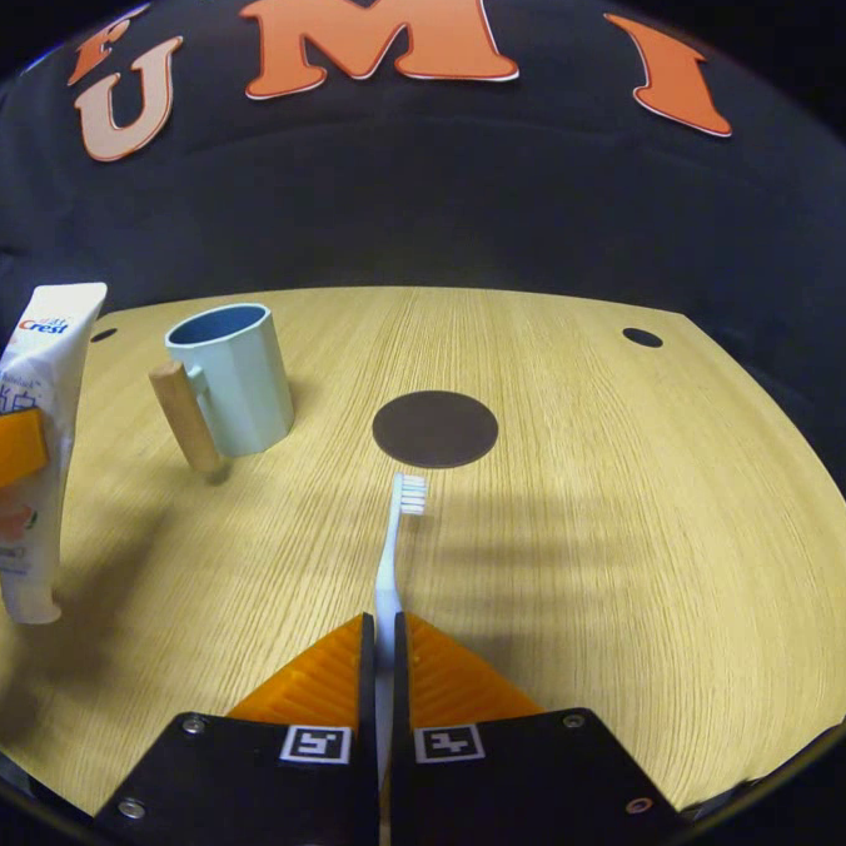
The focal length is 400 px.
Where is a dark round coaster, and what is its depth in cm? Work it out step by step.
Pixel: (432, 426)
Edge pixels: (373, 429), (497, 429)
Span in pixels = 497 − 373 = 124 px
Physical span ≈ 9.0 cm
Distance from the camera = focal length × physical span ÷ span in pixels = 400 × 9.0 ÷ 124 = 29.0 cm
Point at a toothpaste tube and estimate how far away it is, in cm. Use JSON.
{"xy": [43, 369], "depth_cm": 11.5}
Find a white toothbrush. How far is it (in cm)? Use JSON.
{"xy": [404, 484], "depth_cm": 20.1}
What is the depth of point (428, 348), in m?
0.385
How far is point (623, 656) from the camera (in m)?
0.144
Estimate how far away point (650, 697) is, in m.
0.121
